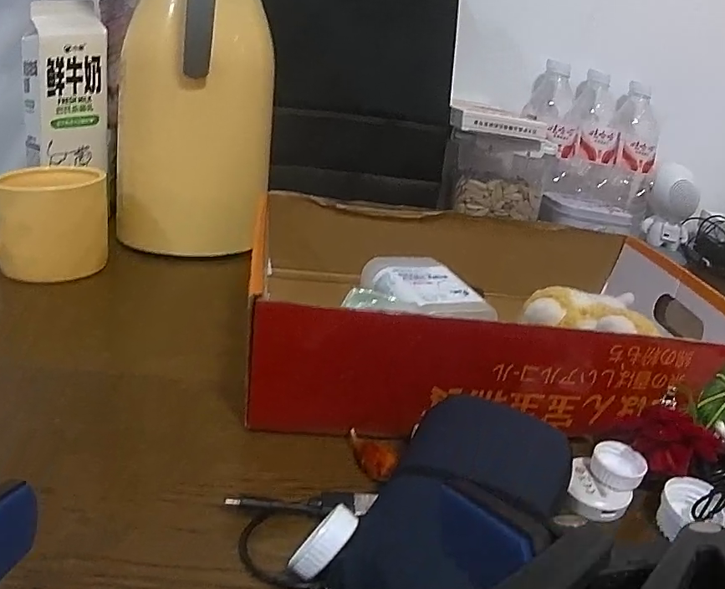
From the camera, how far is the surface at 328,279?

It's roughly 50.3cm from the lens.

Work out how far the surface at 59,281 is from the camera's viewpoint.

43.7cm.

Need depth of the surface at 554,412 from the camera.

Roughly 31.1cm.

